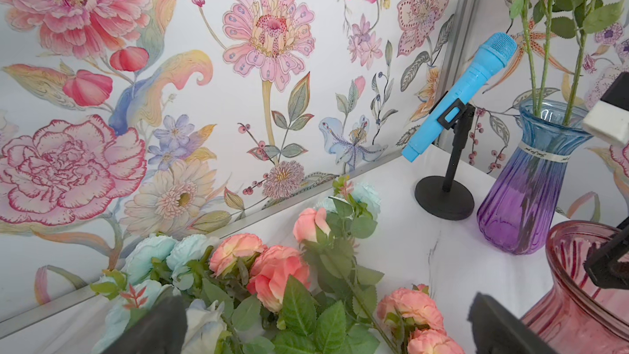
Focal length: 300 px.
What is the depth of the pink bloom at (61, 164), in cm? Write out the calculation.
Actual size ≈ 12.4 cm
Endpoints: (50, 122), (76, 220)
Size in pixels = √((76 - 50)² + (220 - 122)²) = 101 px
Distance = focal length × actual size / size in pixels = 300 × 12.4 / 101 = 36.8 cm
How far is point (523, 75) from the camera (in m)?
0.64
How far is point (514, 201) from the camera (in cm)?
46.2
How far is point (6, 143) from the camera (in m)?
0.31
